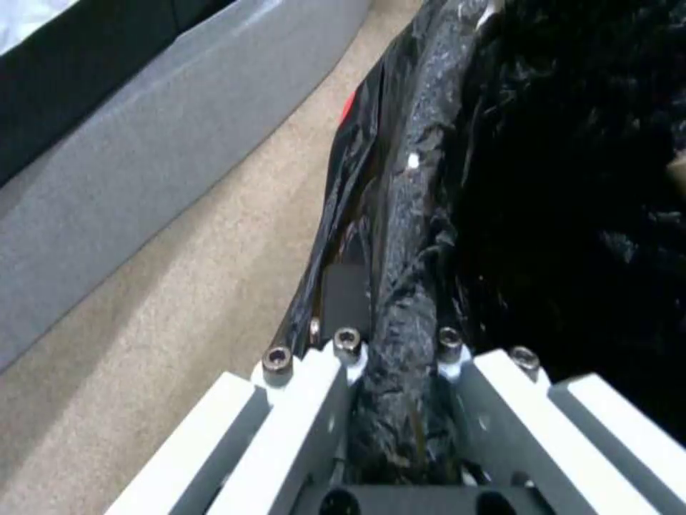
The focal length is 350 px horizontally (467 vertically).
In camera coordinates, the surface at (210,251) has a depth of 54.9 cm.
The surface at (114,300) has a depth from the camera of 49.9 cm.
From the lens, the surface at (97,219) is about 45.7 cm away.
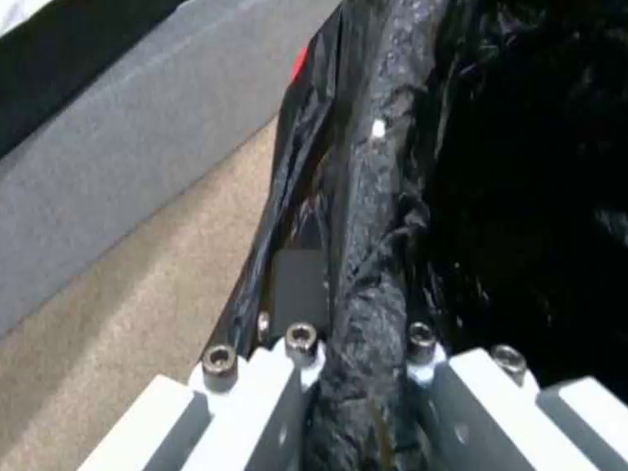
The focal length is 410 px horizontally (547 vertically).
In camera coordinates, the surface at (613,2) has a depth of 17.4 cm.
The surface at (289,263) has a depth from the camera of 11.5 cm.
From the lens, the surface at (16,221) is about 39.3 cm away.
